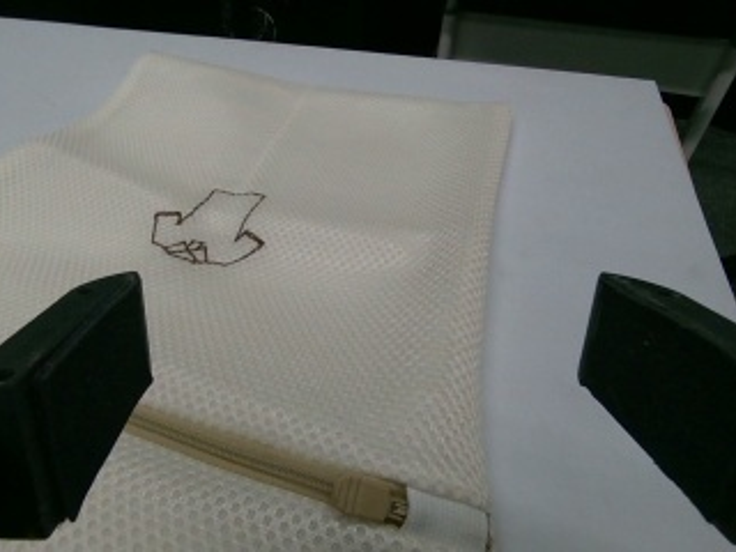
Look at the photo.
Query: Does the gap between the lens and point (725, 185) exceed 76 centimetres? True or false?
Result: True
Query: Does the gap between the lens and point (311, 146) exceed 70 centimetres? True or false?
Result: False
Query: Does the gap between the lens and point (438, 520) exceed 40 centimetres? True or false?
Result: False
Query: Does the gap between the lens and point (261, 401) exceed 41 centimetres? True or false?
Result: False
Query: Does the gap between the lens and point (396, 58) exceed 30 centimetres? True or false?
Result: True
